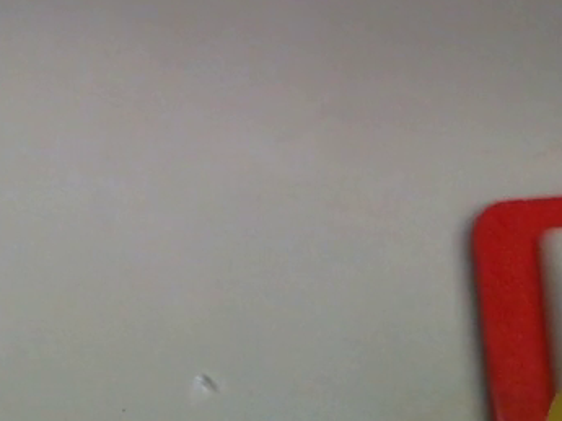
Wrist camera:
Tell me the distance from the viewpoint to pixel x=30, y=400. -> 12.6 centimeters
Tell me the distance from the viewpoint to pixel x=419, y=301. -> 12.9 centimeters
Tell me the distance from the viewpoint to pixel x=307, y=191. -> 12.9 centimeters
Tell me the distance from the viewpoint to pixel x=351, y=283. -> 12.9 centimeters
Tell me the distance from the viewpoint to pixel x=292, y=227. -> 12.9 centimeters
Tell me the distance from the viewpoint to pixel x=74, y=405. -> 12.6 centimeters
